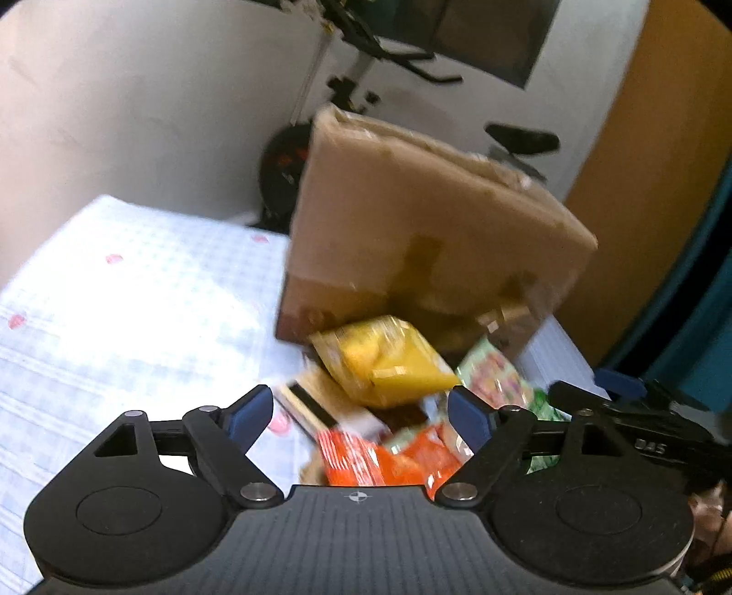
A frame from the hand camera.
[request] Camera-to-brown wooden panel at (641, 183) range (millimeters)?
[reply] Roughly 491 mm from the viewpoint.
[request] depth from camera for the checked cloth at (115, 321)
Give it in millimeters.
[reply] Estimated at 282 mm.
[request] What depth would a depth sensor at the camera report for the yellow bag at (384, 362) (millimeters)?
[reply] 255 mm, roughly.
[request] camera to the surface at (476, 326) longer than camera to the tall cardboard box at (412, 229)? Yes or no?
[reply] Yes
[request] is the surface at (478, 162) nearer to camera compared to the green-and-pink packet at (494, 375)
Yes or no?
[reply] No
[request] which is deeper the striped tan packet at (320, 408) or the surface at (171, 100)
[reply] The surface at (171, 100) sits farther back.
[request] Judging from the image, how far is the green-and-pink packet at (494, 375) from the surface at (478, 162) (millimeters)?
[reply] Around 269 mm.
